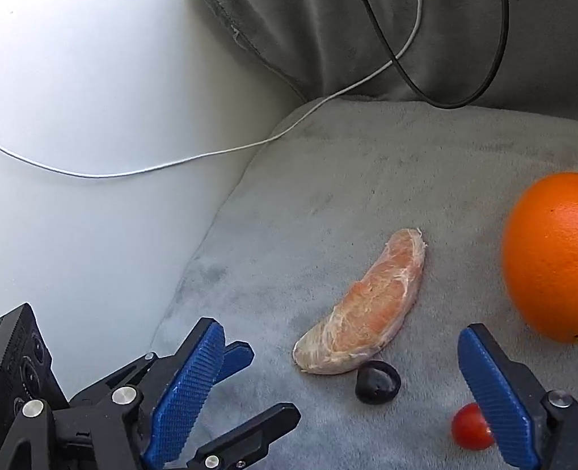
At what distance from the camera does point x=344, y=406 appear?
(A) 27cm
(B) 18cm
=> B
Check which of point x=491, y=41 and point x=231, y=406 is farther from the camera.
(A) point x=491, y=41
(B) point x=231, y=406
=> B
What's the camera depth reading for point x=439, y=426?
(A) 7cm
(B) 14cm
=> B
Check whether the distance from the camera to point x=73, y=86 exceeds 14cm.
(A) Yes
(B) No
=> A
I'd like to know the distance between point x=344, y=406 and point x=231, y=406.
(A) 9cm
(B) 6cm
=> A
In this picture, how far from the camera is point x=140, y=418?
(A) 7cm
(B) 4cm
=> A
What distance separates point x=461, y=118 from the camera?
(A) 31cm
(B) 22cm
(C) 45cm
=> B
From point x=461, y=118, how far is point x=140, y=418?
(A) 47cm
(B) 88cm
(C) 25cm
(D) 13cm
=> C
